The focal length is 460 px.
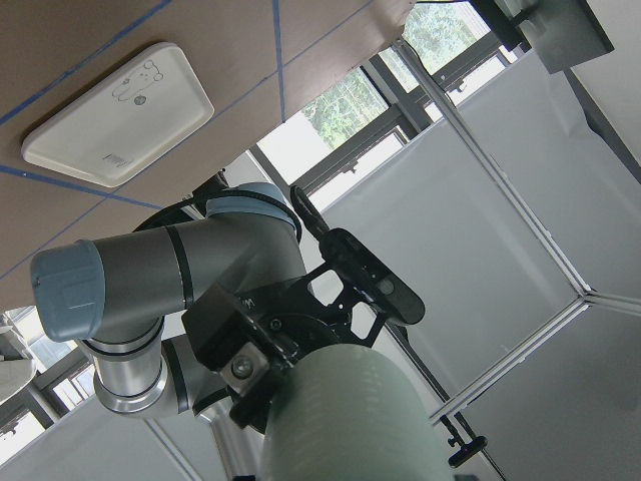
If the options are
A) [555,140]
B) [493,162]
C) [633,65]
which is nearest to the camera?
[493,162]

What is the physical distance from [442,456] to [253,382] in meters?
0.070

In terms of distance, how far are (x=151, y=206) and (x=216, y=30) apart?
0.598 m

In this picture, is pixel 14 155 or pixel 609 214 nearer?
pixel 14 155

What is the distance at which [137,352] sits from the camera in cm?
44.8

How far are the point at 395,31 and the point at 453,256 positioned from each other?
1667mm

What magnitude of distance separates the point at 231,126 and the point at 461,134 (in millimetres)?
659

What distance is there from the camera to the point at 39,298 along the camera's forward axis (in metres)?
0.328

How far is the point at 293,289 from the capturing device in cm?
32.1

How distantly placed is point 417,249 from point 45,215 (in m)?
2.124

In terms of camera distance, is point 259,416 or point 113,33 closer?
point 259,416

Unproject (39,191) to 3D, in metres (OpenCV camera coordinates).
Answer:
(-0.396, -0.071, 0.653)

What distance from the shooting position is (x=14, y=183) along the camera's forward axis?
589mm

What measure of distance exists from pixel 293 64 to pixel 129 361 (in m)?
0.646

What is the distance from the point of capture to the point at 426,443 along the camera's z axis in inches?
5.44

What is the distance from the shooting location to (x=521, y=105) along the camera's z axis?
2.677m

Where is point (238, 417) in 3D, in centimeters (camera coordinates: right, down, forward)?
(-3.0, 6.5, 17.2)

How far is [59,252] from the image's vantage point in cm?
33.9

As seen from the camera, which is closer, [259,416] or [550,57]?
[259,416]

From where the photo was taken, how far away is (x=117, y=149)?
0.700m

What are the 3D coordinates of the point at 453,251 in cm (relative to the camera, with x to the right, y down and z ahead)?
(74.8, 4.8, 262.4)

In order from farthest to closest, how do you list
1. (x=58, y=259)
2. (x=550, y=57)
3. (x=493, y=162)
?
(x=493, y=162)
(x=550, y=57)
(x=58, y=259)

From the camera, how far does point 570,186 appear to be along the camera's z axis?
2.708 m
